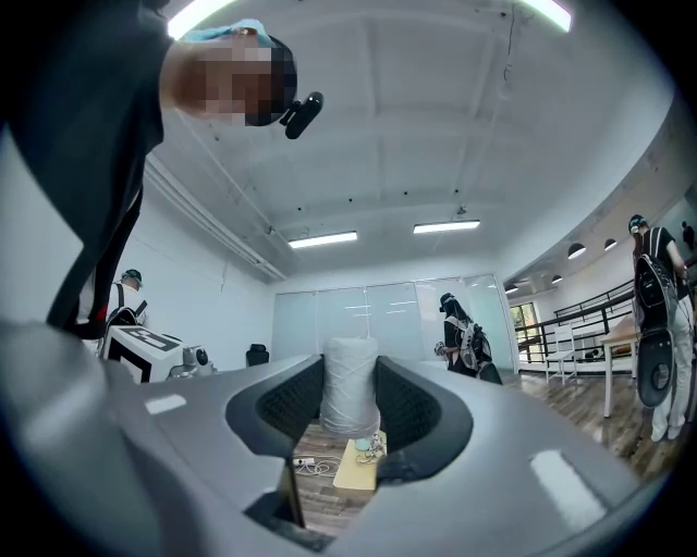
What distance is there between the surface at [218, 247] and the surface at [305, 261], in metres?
1.892

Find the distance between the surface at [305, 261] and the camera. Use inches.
149.9

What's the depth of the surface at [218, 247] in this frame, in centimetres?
238.5

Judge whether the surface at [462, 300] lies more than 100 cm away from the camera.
Yes.

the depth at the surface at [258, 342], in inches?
120.2

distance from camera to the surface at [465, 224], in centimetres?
220.3

